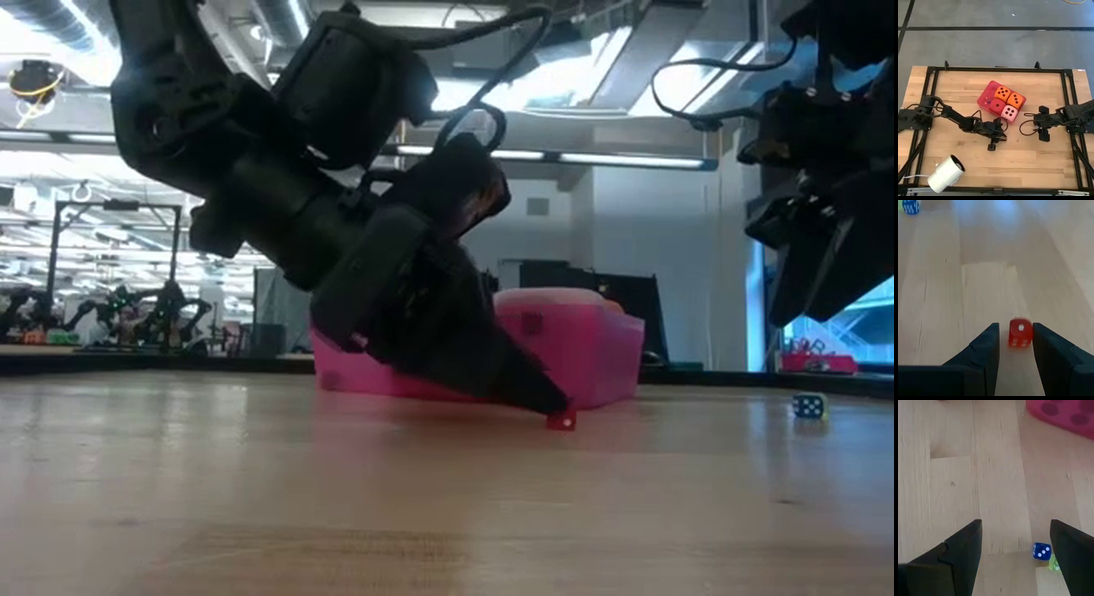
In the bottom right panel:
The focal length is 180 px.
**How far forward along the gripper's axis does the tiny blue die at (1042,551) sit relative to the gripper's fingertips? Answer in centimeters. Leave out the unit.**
3.0

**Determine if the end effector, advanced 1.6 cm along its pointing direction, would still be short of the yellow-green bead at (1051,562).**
yes

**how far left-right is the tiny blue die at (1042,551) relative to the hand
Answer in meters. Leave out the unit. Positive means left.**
-0.024

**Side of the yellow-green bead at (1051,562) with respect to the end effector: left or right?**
right

